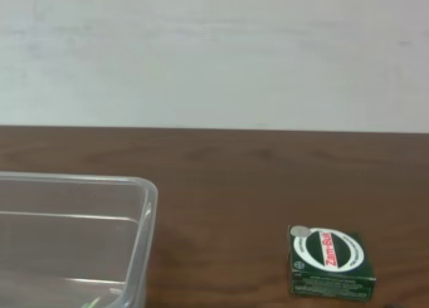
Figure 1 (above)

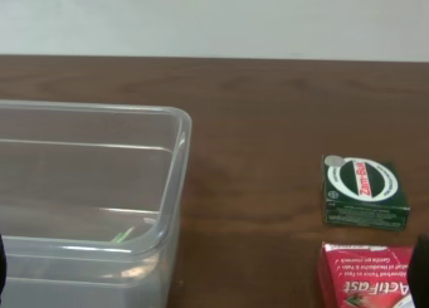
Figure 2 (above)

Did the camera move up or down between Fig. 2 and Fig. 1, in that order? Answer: Up
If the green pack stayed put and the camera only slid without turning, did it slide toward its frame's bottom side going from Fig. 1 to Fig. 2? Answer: Yes
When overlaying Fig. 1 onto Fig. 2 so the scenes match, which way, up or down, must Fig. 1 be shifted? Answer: Up
